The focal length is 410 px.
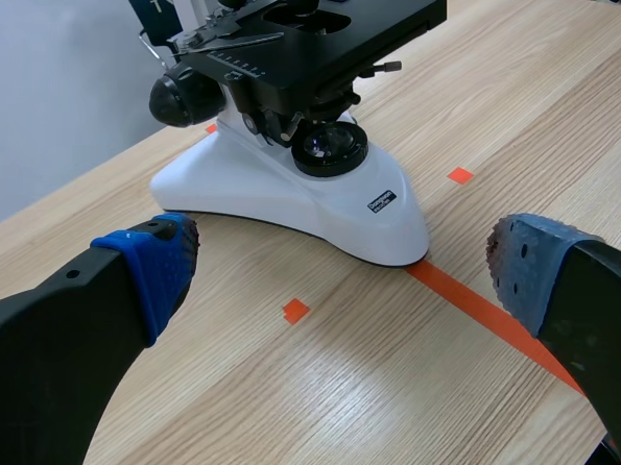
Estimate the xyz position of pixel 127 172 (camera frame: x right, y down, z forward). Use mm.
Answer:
(-239, -79, 537)

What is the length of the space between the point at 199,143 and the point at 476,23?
466 millimetres

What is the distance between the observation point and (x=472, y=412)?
26.3 cm

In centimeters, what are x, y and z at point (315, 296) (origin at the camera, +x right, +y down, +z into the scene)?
(0.4, 5.4, 34.7)

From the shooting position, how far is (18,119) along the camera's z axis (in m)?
1.15

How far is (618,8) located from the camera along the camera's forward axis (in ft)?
1.84

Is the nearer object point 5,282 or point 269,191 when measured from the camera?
point 269,191

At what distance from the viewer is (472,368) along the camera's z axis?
11.09 inches

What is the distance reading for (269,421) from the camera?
0.932 ft

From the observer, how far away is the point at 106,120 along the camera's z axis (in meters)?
1.33

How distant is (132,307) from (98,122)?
1425 mm

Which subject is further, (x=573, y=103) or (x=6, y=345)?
(x=573, y=103)

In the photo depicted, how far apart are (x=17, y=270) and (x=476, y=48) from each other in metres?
0.64

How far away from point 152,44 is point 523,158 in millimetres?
1152

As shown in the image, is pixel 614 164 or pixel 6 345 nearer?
pixel 6 345

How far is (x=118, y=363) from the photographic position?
8.9 centimetres

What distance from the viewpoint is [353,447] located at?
0.26 m

